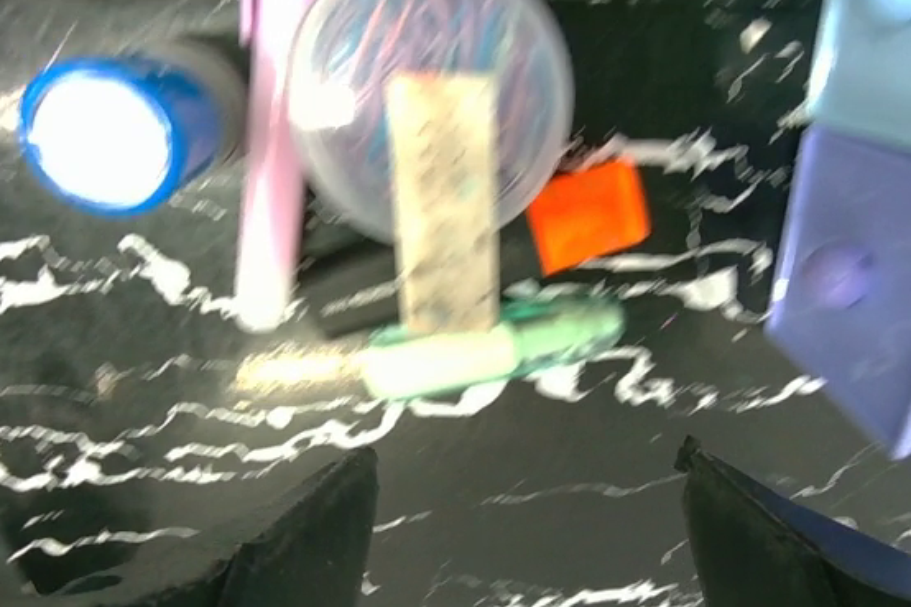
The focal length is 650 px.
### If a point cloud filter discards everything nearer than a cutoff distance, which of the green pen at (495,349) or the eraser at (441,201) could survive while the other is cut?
the green pen

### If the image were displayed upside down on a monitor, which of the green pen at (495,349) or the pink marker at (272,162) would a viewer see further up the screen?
the green pen

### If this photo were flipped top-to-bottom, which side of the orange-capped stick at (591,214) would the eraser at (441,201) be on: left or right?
left

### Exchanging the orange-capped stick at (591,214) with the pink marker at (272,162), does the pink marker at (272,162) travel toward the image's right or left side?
right

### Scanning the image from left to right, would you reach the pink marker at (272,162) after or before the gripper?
before

